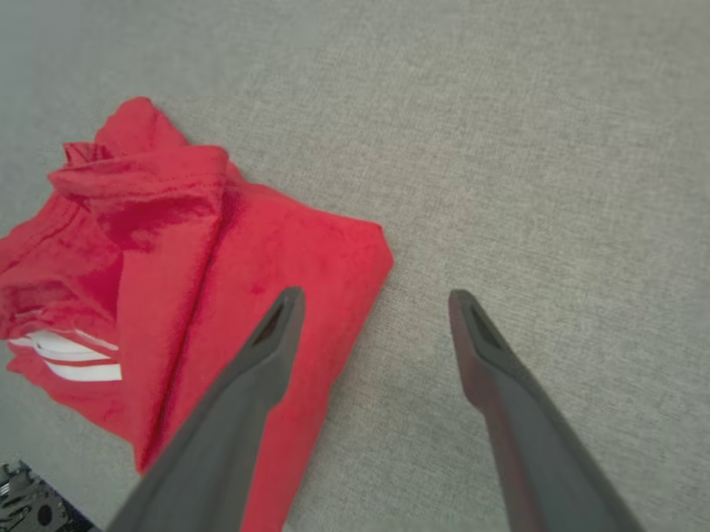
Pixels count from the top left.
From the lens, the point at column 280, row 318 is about 93 mm away.
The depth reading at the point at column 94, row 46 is 296 mm.
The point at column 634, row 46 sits 188 mm from the camera.
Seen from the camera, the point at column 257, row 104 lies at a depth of 233 mm.
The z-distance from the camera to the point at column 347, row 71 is 224 mm.
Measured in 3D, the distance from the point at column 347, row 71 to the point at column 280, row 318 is 188 mm.
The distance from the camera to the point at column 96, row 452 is 224 mm.
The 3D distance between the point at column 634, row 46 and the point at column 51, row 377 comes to 386 mm.
